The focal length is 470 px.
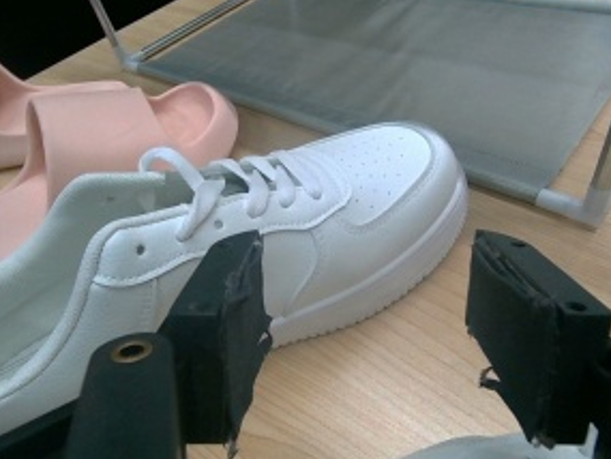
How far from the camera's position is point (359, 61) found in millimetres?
424

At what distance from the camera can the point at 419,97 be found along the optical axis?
0.367m

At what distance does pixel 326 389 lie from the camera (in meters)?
0.220

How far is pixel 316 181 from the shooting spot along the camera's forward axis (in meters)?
0.214

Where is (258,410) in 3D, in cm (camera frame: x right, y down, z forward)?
(-2.2, 8.6, 22.0)

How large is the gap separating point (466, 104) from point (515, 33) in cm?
11.4

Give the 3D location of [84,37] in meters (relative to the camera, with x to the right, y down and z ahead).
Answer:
(-0.368, -0.321, 0.801)

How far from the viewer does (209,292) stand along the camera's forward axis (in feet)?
0.254

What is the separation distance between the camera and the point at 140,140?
0.314 meters

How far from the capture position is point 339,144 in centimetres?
25.0

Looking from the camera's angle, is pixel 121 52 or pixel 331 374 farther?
pixel 121 52

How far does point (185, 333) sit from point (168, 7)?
65.6 cm

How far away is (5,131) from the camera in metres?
0.407

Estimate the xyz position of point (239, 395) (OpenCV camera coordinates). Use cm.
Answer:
(-1.1, 2.8, 7.8)

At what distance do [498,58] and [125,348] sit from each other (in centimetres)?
39.7

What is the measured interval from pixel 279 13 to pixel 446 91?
258mm

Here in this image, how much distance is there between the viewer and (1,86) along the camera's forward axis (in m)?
0.427

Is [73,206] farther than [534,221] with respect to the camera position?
No

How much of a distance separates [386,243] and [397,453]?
0.302 ft

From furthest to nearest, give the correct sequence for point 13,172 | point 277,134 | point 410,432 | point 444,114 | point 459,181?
point 13,172 > point 277,134 > point 444,114 > point 459,181 > point 410,432

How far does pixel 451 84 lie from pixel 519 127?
7.7cm

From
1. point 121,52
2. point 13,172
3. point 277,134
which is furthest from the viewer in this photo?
point 121,52

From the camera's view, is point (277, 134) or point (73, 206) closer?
point (73, 206)
